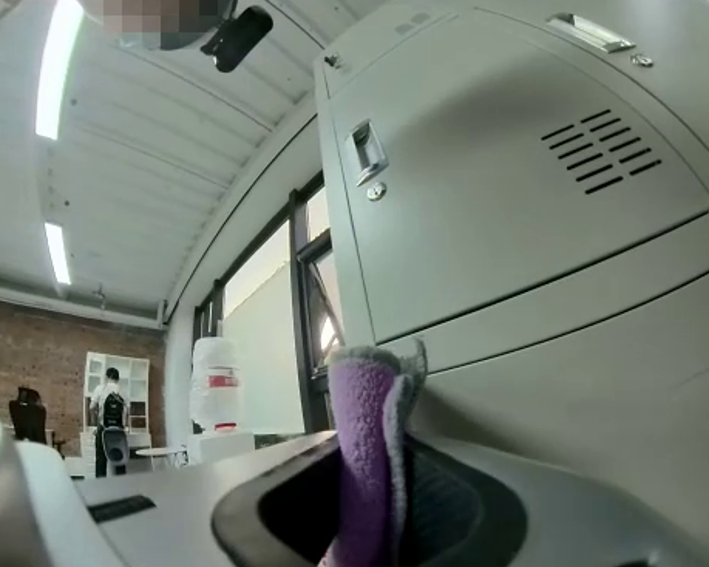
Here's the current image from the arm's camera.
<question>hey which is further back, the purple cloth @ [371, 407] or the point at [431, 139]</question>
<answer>point at [431, 139]</answer>
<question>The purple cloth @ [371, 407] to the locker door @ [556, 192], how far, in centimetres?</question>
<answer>16.5</answer>
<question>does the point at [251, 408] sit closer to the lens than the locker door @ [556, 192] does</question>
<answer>No</answer>
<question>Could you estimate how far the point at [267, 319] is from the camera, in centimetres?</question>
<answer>183.3</answer>
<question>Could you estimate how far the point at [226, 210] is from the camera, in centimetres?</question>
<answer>206.8</answer>
